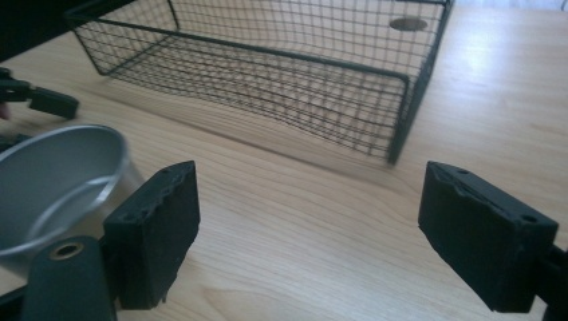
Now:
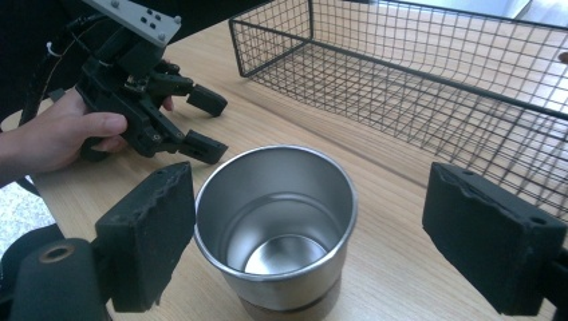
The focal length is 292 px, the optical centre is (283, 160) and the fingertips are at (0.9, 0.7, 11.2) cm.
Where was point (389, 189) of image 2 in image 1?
[234, 157]
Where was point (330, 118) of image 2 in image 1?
[188, 102]
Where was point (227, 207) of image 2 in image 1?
[30, 202]
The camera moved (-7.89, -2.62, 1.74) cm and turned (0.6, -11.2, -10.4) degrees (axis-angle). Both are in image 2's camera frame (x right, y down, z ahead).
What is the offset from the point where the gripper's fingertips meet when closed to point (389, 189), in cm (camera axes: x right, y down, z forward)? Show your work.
In image 1: (234, 157)
Lens distortion: small
With the camera's turn undone = (234, 157) rotated by (-0.6, 11.2, 10.4) degrees = (292, 157)
Disparity in x = 292 - 389 = -97 px
Pixels from centre = 292 - 283 = 9 px
Depth = (focal length × move right - pixels from centre × move ahead) / disparity = (292 × (-7.89) - 9 × 1.74) / (-97) = (-2303.88 - 15.66) / (-97) = -2319.54 / (-97) = 23.9 cm
Right of the camera = (x - centre x) × depth / focal length = (389 - 283) × 23.9 / 292 = 8.7 cm
Down from the camera = (y - centre y) × depth / focal length = (189 - 160) × 23.9 / 292 = 2.4 cm
From the fingertips = (right, down, depth) - fingertips = (8.7, 2.4, 23.9) - (0.9, 0.7, 11.2) = (7.8, 1.7, 12.7) cm
Between the fingers? no
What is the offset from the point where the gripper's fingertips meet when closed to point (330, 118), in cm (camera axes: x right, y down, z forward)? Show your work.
In image 1: (188, 102)
Lens distortion: small
With the camera's turn undone = (188, 102) rotated by (-0.6, 11.2, 10.4) degrees = (259, 97)
Disparity in x = 259 - 330 = -71 px
Pixels from centre = 259 - 283 = -24 px
Depth = (focal length × move right - pixels from centre × move ahead) / disparity = (292 × (-7.89) - (-24) × 1.74) / (-71) = (-2303.88 - (-41.76)) / (-71) = -2262.12 / (-71) = 31.9 cm
Right of the camera = (x - centre x) × depth / focal length = (330 - 283) × 31.9 / 292 = 5.1 cm
Down from the camera = (y - centre y) × depth / focal length = (118 - 160) × 31.9 / 292 = -4.6 cm
From the fingertips = (right, down, depth) - fingertips = (5.1, -4.6, 31.9) - (0.9, 0.7, 11.2) = (4.2, -5.3, 20.7) cm
Between the fingers? no
